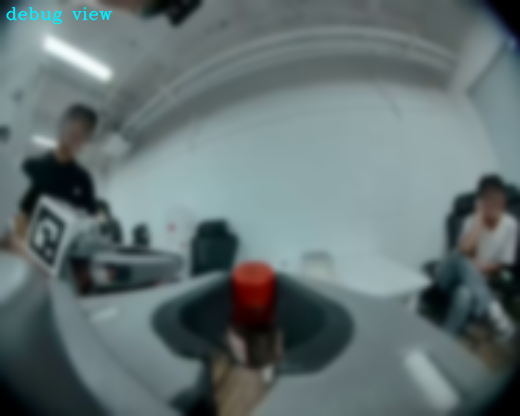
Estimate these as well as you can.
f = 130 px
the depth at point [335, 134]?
Around 106 centimetres.
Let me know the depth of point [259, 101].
Around 134 centimetres.
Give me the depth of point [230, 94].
Around 148 centimetres.
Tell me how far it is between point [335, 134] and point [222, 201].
Around 129 centimetres.
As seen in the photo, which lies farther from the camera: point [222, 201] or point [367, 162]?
Point [222, 201].
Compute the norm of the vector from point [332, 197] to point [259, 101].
Around 135 centimetres.
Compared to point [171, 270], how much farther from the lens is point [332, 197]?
Around 91 centimetres.
